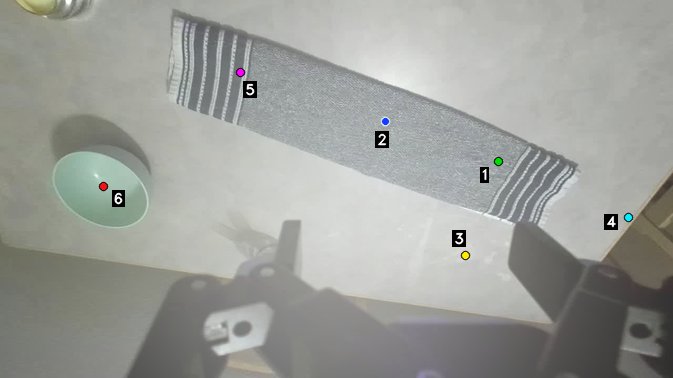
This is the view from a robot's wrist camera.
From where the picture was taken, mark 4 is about 73 centimeters away.
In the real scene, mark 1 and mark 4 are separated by 31 centimeters, point to point.
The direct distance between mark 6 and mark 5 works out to 34 centimeters.
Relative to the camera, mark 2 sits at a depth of 62 centimeters.
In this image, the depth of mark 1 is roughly 65 centimeters.
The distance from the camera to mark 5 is 58 centimeters.
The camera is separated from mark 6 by 69 centimeters.
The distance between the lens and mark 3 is 80 centimeters.
